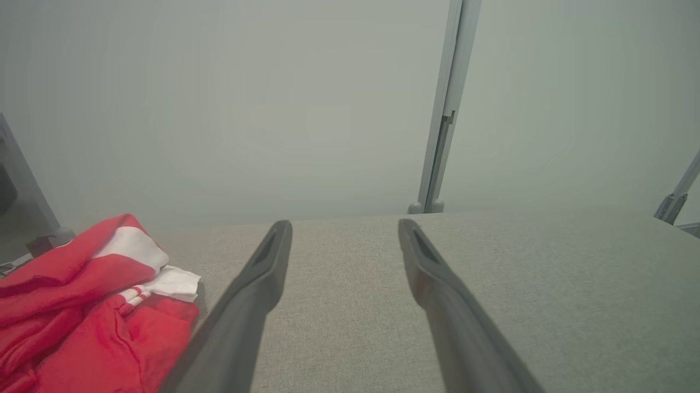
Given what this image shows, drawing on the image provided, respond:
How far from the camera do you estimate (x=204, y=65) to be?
1.808ft

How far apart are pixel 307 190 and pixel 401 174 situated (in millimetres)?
266

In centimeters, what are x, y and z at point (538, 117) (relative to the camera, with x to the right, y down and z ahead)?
(52.6, -25.7, 73.5)

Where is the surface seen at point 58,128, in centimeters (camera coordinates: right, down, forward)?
(-63.7, -17.6, 54.9)

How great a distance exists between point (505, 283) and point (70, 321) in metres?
0.436

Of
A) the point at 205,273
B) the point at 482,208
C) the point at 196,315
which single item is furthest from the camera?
the point at 482,208

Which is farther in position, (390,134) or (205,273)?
(390,134)

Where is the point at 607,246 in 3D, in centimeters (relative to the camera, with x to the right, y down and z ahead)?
(41.0, 6.0, 41.2)

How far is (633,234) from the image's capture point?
0.454 metres

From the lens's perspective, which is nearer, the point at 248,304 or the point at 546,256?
the point at 248,304

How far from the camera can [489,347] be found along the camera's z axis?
5.8cm

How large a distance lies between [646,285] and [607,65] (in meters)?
0.679

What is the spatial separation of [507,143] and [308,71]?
581 mm

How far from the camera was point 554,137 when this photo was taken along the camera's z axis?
0.773 meters

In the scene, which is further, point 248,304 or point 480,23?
point 480,23

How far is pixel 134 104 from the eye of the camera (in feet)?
1.835

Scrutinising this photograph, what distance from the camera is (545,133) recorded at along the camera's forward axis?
76.3 centimetres

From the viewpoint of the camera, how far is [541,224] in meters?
0.473

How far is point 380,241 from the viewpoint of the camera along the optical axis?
412 mm

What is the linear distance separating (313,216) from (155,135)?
0.423 meters

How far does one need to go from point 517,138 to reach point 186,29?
85.2 cm

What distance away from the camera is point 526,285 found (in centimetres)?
32.8

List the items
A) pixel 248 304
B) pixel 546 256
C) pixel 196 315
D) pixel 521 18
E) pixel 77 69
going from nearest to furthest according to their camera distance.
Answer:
pixel 248 304 < pixel 196 315 < pixel 546 256 < pixel 77 69 < pixel 521 18
